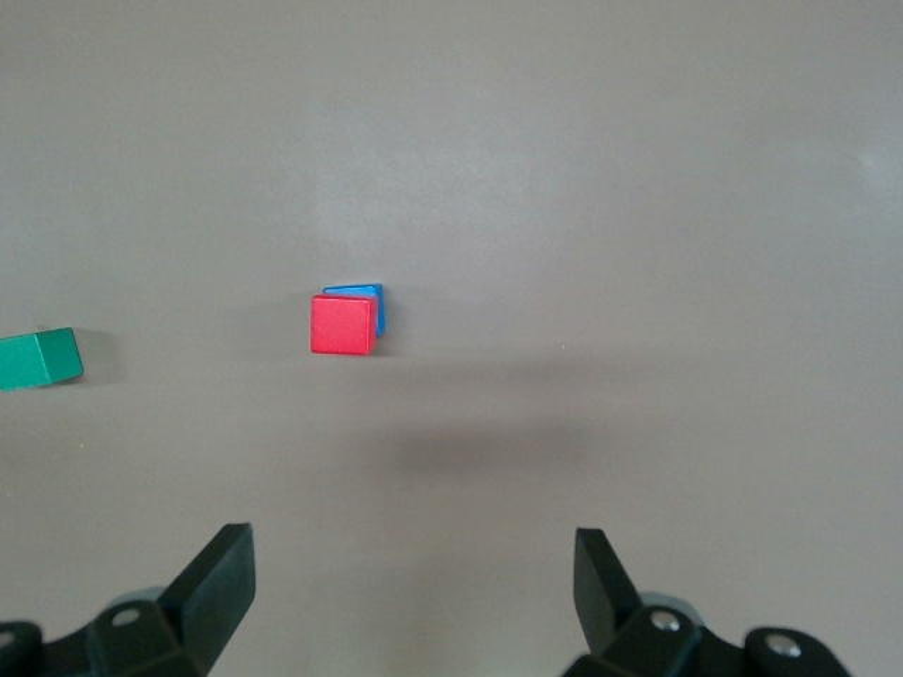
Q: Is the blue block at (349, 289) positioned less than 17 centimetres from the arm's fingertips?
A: no
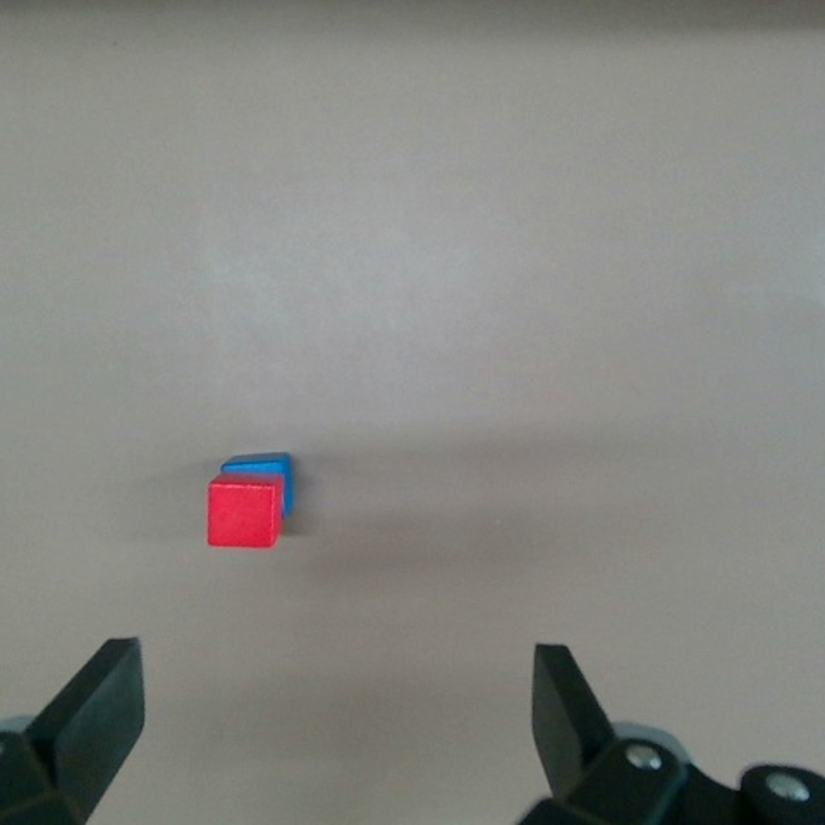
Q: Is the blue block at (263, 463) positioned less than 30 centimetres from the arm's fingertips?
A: no
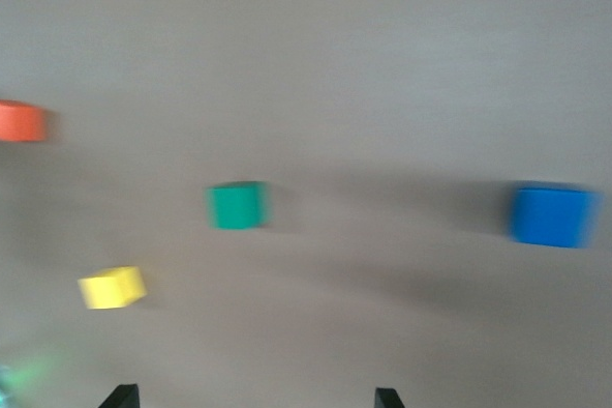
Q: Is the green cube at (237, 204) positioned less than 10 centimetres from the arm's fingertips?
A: no
